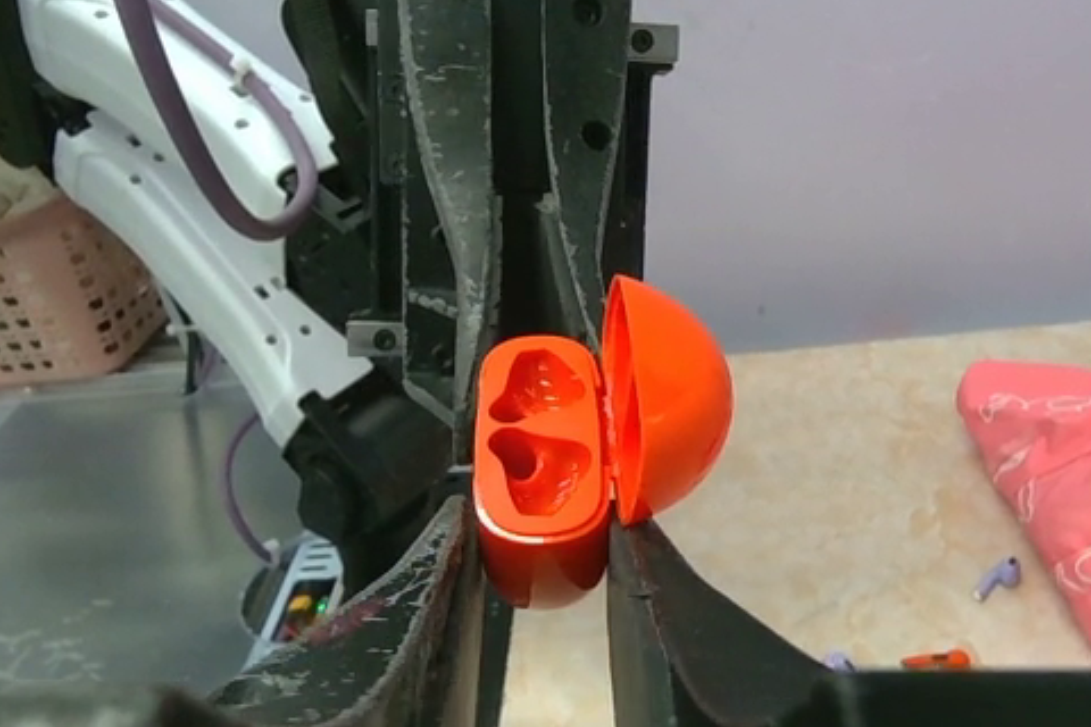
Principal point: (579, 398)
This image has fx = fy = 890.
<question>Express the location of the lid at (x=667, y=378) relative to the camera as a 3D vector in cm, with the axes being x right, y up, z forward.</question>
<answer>(1.2, 0.3, 12.7)</answer>
